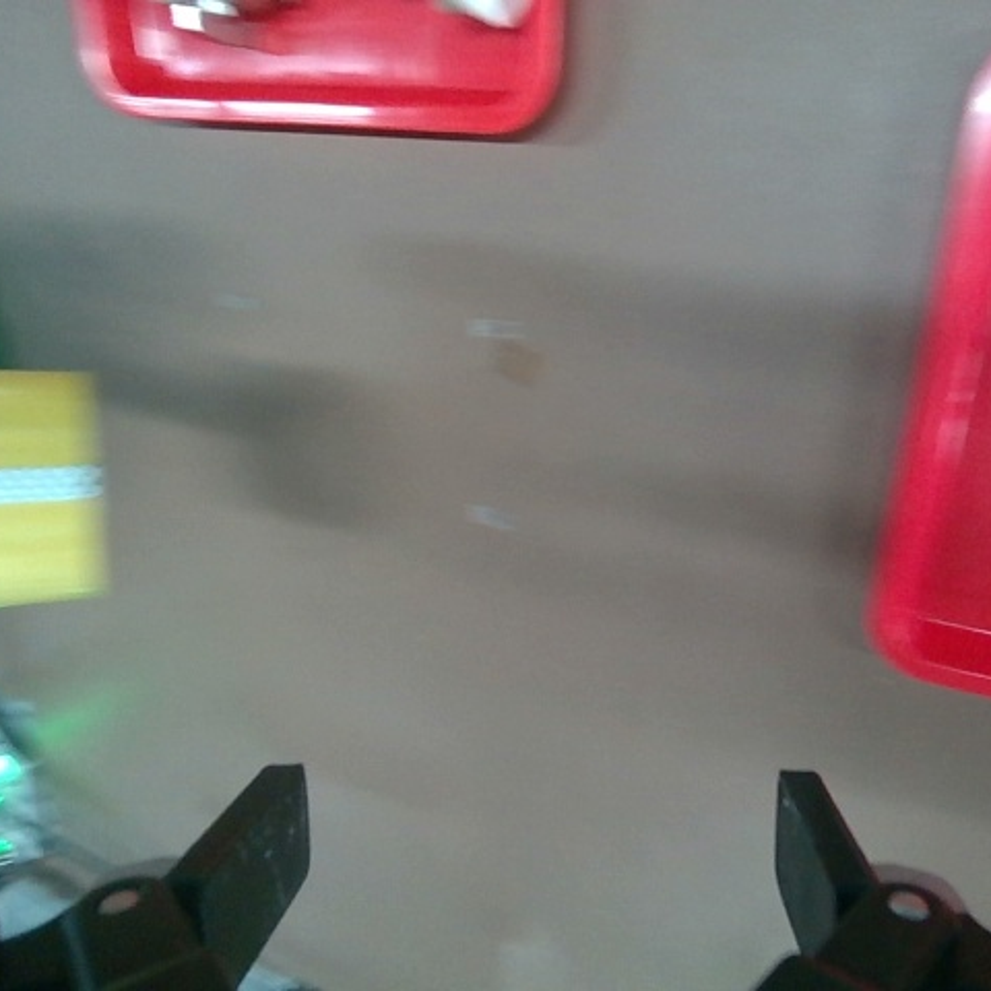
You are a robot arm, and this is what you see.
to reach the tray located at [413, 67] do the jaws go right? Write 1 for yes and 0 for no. 0
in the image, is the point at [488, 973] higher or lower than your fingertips lower
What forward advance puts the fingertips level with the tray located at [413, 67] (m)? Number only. 0.336
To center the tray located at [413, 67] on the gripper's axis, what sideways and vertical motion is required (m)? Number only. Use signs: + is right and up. (-0.097, 0.276)
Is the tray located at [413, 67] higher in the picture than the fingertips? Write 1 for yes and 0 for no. 1
